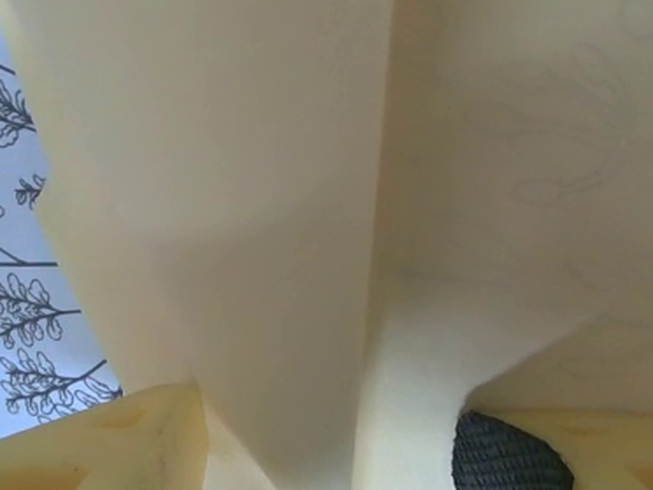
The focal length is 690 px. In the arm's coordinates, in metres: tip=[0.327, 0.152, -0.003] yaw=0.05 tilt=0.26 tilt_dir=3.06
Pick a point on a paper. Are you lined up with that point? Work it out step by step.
Paper: pixel (638, 201)
Spot straight below the gripper: (361, 410)
Gap right in the image: about 0.030 m
Gap up in the image: about 0.037 m
Image right, in the arm's axes = (cos(yaw), sin(yaw)) = (cos(0.05), sin(0.05)) = (0.999, 0.050)
Image up, in the arm's axes = (-sin(yaw), cos(yaw)) = (-0.050, 0.999)
Move = gap right * image right + gap up * image up = 0.030 * (0.999, 0.050) + 0.037 * (-0.050, 0.999) = (0.028, 0.038) m
Target = tip + move = (0.327, 0.152) + (0.028, 0.038) = (0.355, 0.190) m
Length of the move = sqrt(0.028^2 + 0.038^2) = 0.047 m
Lined up (within 0.02 m)? 0.047 >= 0.02, so no
